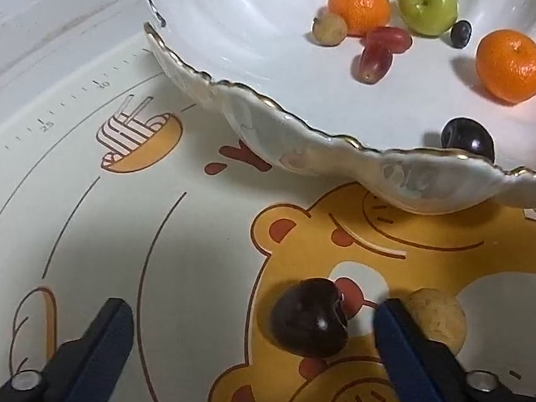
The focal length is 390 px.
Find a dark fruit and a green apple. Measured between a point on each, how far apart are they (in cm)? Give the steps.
Dark fruit: pixel (308, 323), depth ≈ 11.8 cm
Green apple: pixel (427, 1), depth ≈ 22.9 cm
Gap in the image plane ≈ 20.9 cm
Depth gap = 22.9 - 11.8 = 11.1 cm
Total distance = √(gap in the image plane² + depth gap²) = √(20.9² + 11.1²) = 23.7 cm
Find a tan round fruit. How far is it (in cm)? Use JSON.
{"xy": [434, 312], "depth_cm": 11.6}
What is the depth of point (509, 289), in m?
0.138
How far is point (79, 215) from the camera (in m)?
0.178
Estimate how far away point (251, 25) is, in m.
0.248
